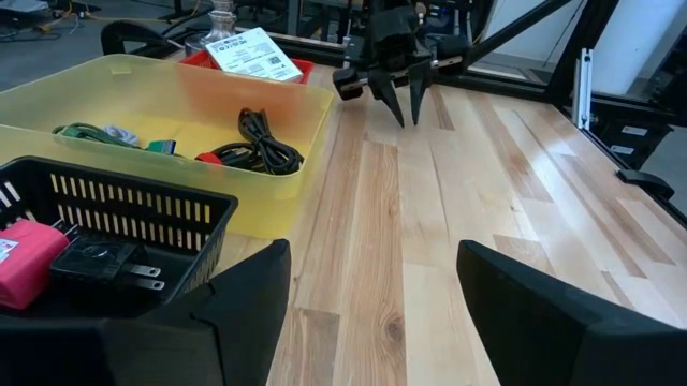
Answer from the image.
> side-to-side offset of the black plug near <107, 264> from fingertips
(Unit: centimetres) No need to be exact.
Left by 15 cm.
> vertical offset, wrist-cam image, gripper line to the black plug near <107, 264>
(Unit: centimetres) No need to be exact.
Down by 5 cm.
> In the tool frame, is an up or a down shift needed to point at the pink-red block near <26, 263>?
Down.
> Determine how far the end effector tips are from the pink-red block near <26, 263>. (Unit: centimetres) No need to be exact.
Approximately 21 cm.
